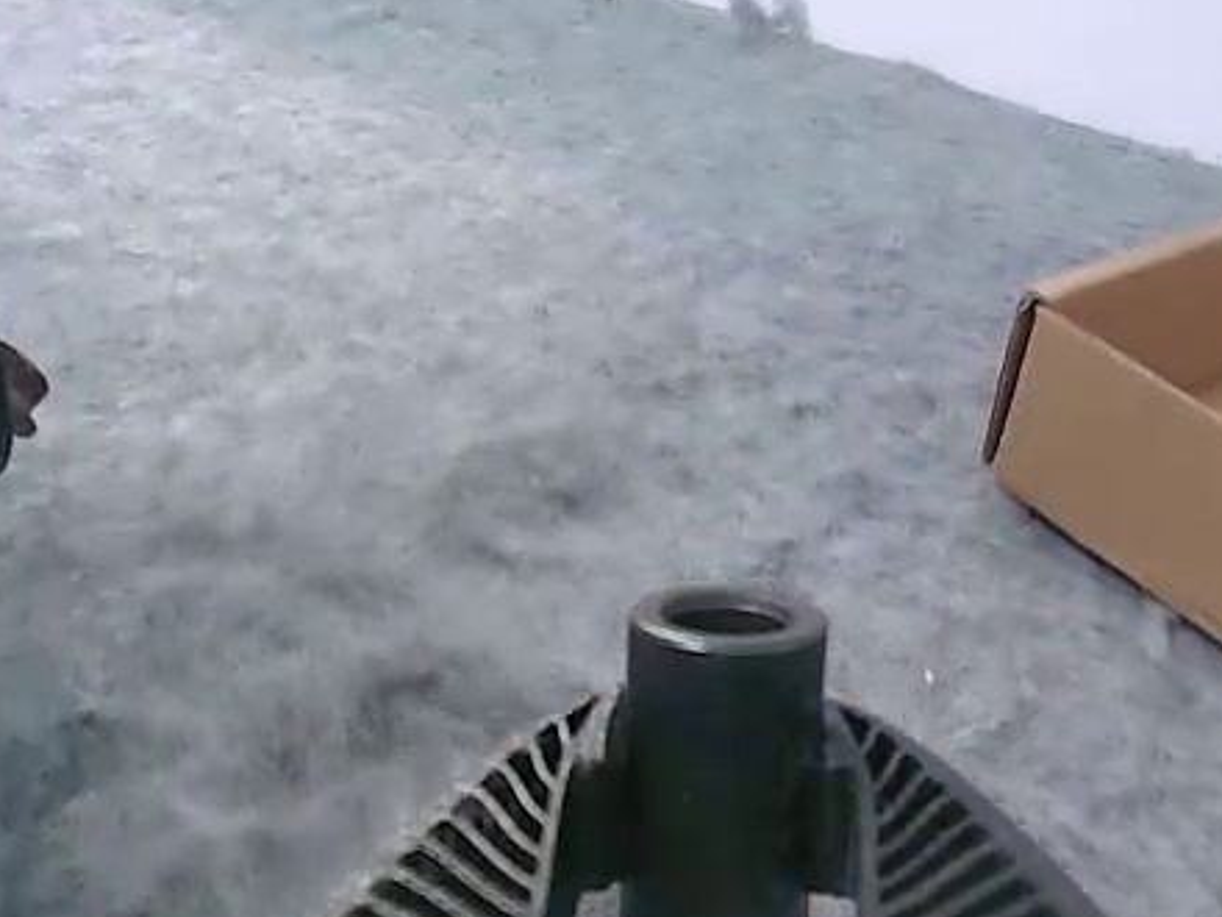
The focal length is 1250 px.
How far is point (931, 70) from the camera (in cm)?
45.9
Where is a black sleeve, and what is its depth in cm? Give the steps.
Location: (720, 818)
Edges: (612, 797), (829, 797)
Apparent span = 829 − 612 = 217 px
Physical span ≈ 2.0 cm
Depth = focal length × physical span / apparent span = 1250 × 2.0 / 217 = 11.5 cm
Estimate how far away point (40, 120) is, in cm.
36.2
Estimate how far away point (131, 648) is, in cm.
20.3
